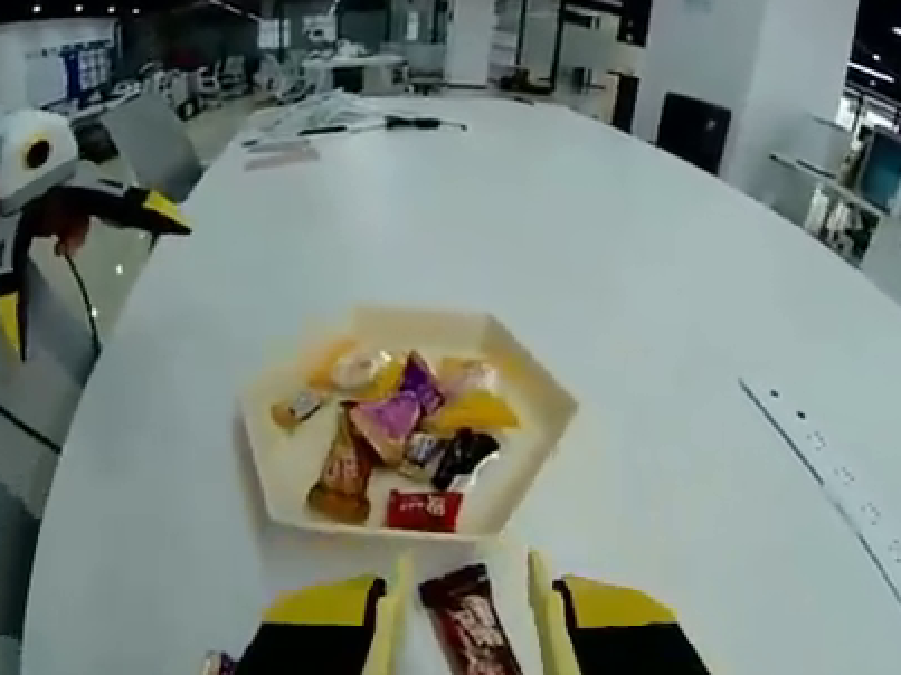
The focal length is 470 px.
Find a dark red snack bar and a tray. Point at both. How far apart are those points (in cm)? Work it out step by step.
Dark red snack bar: pixel (428, 510), depth ≈ 24.3 cm
Tray: pixel (289, 454), depth ≈ 28.5 cm
Difference in the image plane ≈ 9.6 cm
Depth difference = 28.5 − 24.3 = 4.2 cm
Distance = √(difference in the image plane² + depth difference²) = √(9.6² + 4.2²) = 10.5 cm
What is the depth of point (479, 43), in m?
5.170
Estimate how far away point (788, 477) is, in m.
0.305
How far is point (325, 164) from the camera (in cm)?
78.7
